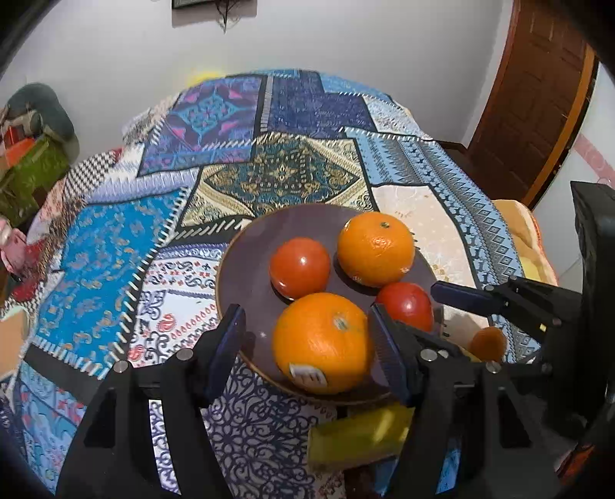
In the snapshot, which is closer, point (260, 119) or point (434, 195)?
point (434, 195)

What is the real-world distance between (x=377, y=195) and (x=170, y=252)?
249 mm

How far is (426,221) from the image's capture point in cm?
25.8

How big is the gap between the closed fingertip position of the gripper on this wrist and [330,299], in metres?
0.014

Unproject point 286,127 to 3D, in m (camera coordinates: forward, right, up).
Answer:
(0.344, -0.034, 0.192)

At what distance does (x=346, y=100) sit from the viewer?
16.42 inches

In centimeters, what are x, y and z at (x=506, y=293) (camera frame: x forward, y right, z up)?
(11.6, 13.5, -3.1)

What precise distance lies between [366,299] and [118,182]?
40.2 centimetres

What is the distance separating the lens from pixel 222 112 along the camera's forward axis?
0.354 meters

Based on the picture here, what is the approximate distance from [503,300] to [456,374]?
0.098 meters

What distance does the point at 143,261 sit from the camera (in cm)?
19.2

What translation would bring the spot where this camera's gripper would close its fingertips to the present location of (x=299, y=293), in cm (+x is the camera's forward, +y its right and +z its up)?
(3.5, -0.6, 0.2)

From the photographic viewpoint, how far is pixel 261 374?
0.417 ft

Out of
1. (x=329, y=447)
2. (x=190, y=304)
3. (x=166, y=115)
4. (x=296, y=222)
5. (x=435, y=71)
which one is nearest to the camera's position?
(x=329, y=447)

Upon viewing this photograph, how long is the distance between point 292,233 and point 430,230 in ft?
0.521

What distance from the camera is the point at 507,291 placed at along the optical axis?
118 millimetres

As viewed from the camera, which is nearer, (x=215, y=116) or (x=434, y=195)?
(x=434, y=195)

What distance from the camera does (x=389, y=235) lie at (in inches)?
7.04

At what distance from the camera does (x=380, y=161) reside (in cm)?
33.5

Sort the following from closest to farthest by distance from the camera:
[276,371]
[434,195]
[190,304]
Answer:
[276,371] < [190,304] < [434,195]

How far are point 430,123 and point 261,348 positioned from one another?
2002mm

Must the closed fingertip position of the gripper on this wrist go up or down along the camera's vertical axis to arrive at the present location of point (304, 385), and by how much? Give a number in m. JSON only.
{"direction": "down", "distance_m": 0.041}

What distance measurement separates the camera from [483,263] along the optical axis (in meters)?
0.216

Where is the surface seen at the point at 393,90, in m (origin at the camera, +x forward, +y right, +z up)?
(1.227, 0.557, 1.032)

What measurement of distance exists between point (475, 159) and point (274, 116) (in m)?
2.109

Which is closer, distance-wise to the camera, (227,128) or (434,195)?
(434,195)

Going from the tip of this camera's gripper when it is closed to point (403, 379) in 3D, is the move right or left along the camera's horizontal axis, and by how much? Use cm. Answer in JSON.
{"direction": "right", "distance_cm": 3.2}
